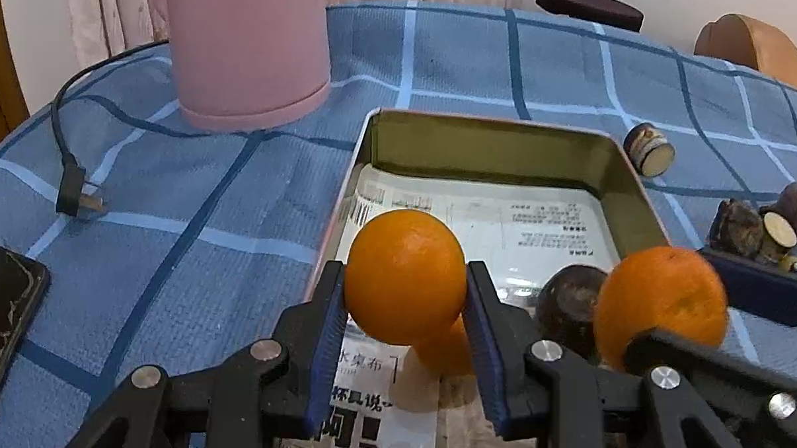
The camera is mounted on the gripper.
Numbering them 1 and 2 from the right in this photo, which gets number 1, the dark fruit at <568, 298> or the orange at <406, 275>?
the dark fruit
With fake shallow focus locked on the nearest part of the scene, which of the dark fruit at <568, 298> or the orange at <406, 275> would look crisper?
the orange
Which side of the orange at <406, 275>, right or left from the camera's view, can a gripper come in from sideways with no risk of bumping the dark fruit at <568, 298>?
left
